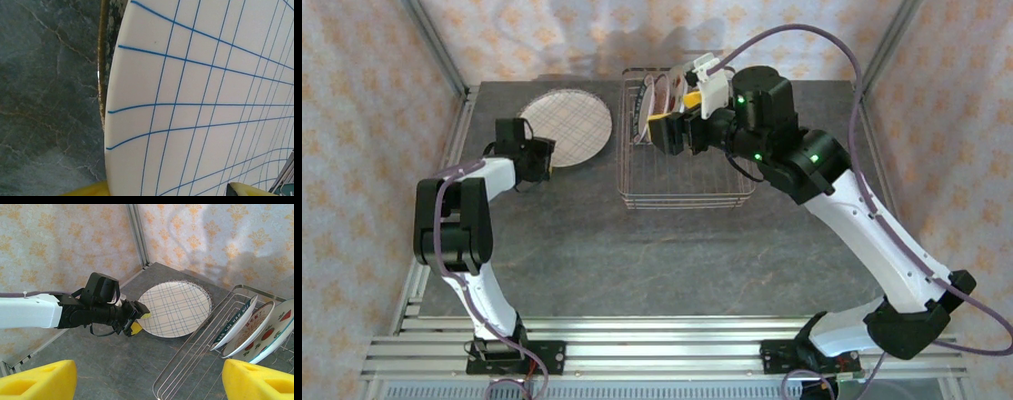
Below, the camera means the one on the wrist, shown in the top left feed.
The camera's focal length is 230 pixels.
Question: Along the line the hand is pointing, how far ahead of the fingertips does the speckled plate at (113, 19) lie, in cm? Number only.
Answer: 1.4

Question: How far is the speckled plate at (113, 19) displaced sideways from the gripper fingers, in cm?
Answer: 2.1 left

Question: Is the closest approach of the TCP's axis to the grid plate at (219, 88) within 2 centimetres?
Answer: No.

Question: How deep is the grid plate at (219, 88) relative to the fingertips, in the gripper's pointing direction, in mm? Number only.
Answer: 55

